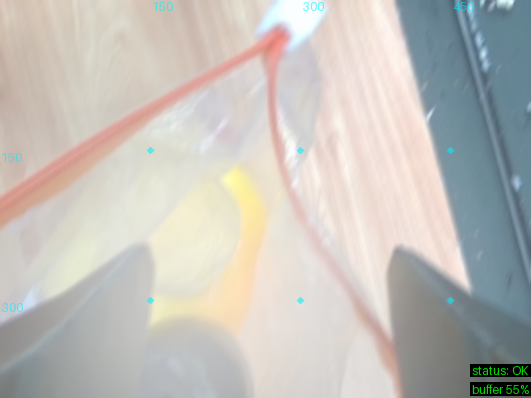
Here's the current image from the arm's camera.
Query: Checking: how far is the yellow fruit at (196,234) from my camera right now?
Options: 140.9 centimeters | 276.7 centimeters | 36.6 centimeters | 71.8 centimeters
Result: 36.6 centimeters
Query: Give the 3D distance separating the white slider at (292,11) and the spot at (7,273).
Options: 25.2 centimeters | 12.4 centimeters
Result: 25.2 centimeters
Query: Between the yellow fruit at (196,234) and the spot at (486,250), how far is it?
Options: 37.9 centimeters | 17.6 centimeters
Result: 17.6 centimeters
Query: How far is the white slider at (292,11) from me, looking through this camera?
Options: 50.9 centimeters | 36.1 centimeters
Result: 36.1 centimeters
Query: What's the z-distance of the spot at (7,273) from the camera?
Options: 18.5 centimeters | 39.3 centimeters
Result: 39.3 centimeters
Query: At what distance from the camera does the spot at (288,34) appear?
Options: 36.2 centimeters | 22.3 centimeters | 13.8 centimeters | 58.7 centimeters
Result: 36.2 centimeters
